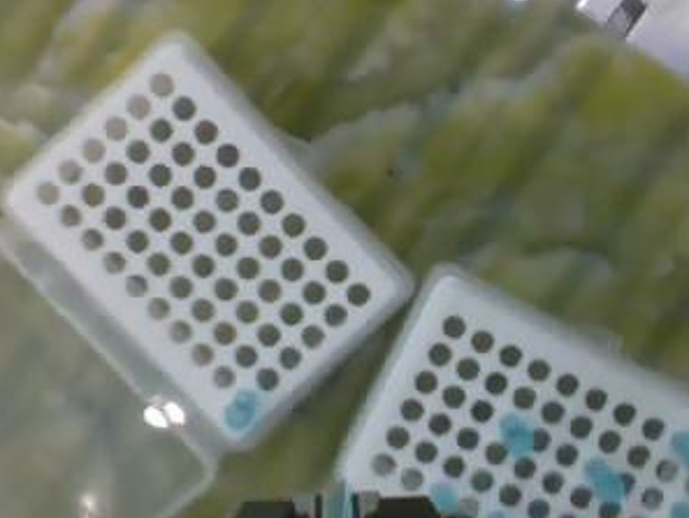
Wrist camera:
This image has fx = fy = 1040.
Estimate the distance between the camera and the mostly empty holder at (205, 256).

35.5 cm

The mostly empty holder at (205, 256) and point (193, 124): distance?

4.8 cm

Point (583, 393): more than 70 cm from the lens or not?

No

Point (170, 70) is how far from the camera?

37.0 cm

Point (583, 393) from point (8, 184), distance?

22.8 cm

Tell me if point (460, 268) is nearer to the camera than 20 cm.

No

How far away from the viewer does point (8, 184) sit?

40.4 cm

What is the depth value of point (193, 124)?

36.5 cm

